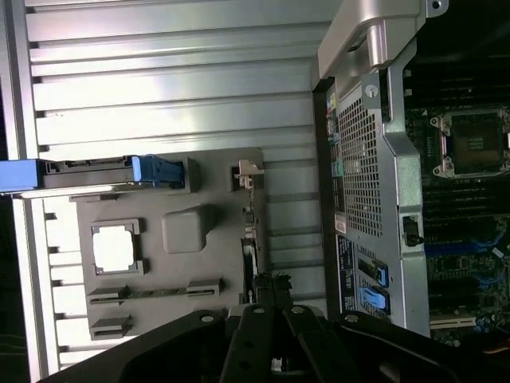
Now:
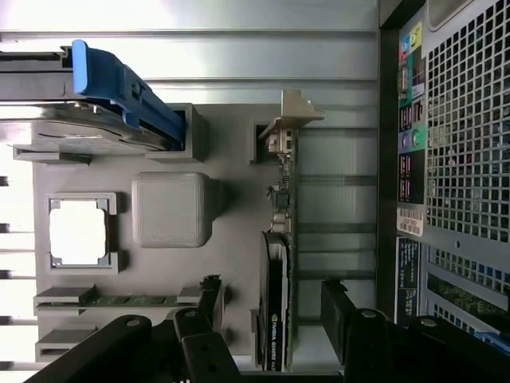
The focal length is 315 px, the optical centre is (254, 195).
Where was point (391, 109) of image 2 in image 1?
[325, 146]
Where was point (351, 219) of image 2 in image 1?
[305, 224]
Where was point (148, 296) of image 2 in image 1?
[166, 289]
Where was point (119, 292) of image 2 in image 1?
[145, 288]
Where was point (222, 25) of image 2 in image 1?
[203, 94]
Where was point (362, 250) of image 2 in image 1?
[314, 245]
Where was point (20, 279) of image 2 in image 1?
[71, 285]
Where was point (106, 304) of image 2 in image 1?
[137, 297]
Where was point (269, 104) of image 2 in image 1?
[240, 148]
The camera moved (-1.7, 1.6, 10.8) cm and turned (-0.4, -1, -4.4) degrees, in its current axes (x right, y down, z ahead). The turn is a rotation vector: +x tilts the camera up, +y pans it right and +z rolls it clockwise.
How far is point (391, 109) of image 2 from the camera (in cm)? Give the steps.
Match in image 1: (325, 146)
Lens distortion: small
Corrected for the turn = (325, 146) rotated by (0.4, 1, 4.4) degrees = (335, 149)
Shift in x = 335 - 391 = -56 px
Pixels from centre = 335 - 254 = 81 px
Depth = (focal length * move right - pixels from centre * move ahead) / shift = (315 * (-1.7) - 81 * 10.8) / (-56) = (-535.5 - 874.8) / (-56) = -1410.3 / (-56) = 25.2 cm
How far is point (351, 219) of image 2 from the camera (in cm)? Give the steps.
Match in image 1: (305, 224)
Lens distortion: small
Corrected for the turn = (305, 224) rotated by (0.4, 1, 4.4) degrees = (308, 226)
Shift in x = 308 - 351 = -43 px
Pixels from centre = 308 - 254 = 54 px
Depth = (focal length * move right - pixels from centre * move ahead) / shift = (315 * (-1.7) - 54 * 10.8) / (-43) = (-535.5 - 583.2) / (-43) = -1118.7 / (-43) = 26.0 cm
